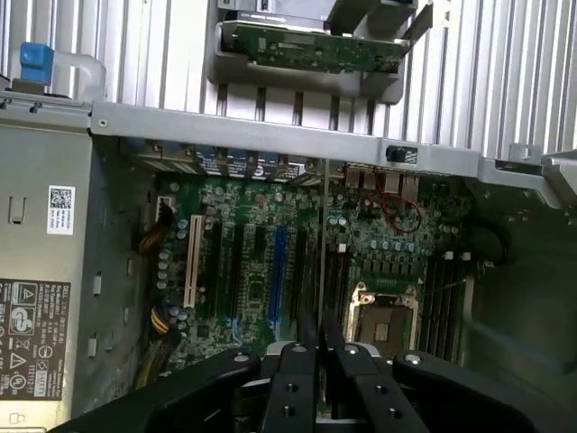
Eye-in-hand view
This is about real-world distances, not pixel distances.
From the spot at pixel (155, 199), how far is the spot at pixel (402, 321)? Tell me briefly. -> The distance is about 27.9 centimetres.
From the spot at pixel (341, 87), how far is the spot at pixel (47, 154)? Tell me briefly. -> The distance is about 28.3 centimetres.
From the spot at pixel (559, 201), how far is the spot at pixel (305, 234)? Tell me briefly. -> The distance is about 20.5 centimetres.
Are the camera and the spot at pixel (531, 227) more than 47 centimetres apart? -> No.
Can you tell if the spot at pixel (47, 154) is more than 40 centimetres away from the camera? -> No.
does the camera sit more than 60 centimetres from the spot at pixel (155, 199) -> No.
